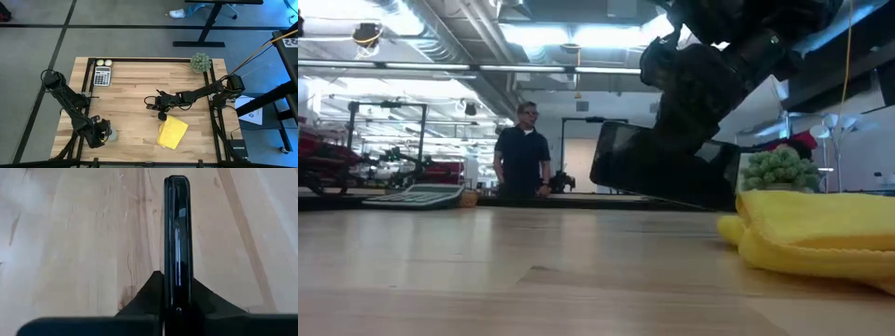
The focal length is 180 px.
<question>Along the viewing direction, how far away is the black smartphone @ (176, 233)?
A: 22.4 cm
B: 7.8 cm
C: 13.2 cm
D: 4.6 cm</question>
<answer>B</answer>
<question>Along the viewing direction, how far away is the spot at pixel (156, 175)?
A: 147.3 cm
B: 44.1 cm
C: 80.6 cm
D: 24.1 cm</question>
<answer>D</answer>
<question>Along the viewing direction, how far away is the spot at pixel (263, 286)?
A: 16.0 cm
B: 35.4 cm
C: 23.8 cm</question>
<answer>A</answer>
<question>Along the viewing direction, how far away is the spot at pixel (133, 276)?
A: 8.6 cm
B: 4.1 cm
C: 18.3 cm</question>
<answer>C</answer>
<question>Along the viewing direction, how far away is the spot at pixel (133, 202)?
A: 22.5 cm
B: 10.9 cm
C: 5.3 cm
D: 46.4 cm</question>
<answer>A</answer>
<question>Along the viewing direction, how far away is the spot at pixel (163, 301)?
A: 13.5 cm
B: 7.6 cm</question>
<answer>B</answer>
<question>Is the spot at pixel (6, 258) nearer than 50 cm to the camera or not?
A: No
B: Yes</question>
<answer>B</answer>
